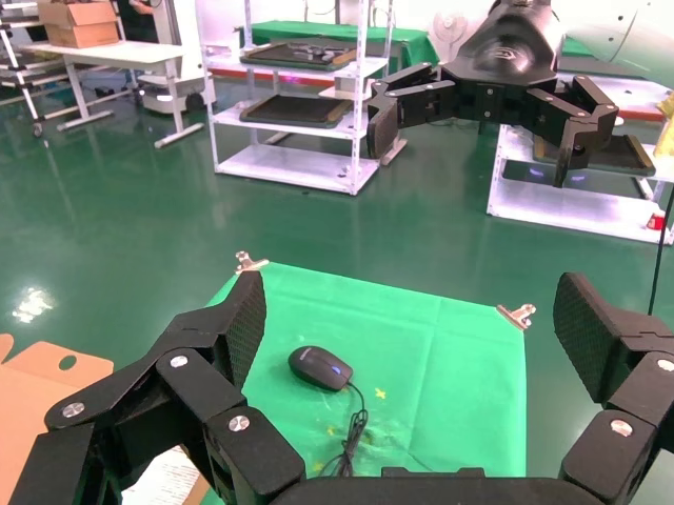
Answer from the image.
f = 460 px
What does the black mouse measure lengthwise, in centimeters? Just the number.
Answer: 9.7
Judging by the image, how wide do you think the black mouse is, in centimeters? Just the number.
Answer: 5.4
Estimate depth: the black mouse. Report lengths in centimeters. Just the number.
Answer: 70.1
